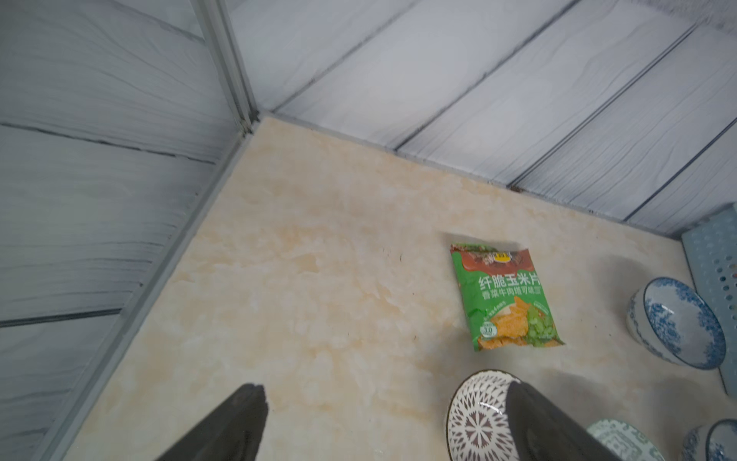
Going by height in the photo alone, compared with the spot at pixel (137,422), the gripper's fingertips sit higher.
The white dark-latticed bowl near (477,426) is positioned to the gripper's right.
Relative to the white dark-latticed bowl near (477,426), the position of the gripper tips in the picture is higher.
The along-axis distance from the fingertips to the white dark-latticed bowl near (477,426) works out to 10.4 cm.
